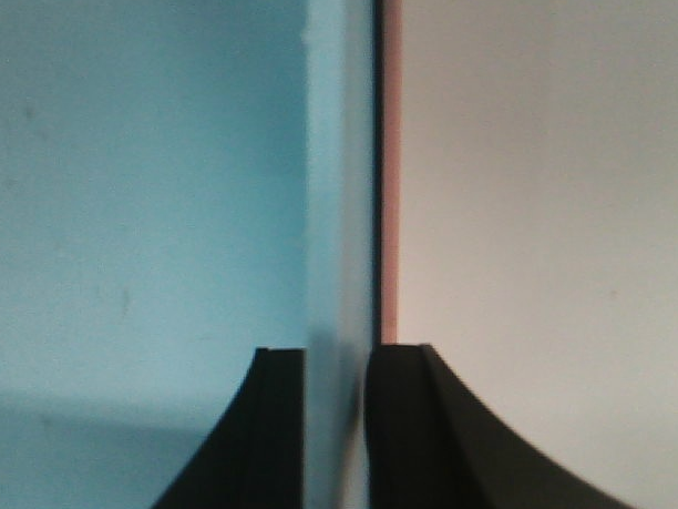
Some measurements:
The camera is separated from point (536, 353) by 23.3 centimetres.
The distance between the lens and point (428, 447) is 8.4 centimetres.
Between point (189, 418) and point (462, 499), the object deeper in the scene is point (189, 418).
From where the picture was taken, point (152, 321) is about 18.5 centimetres away.
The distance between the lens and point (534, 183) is 21.5 centimetres.
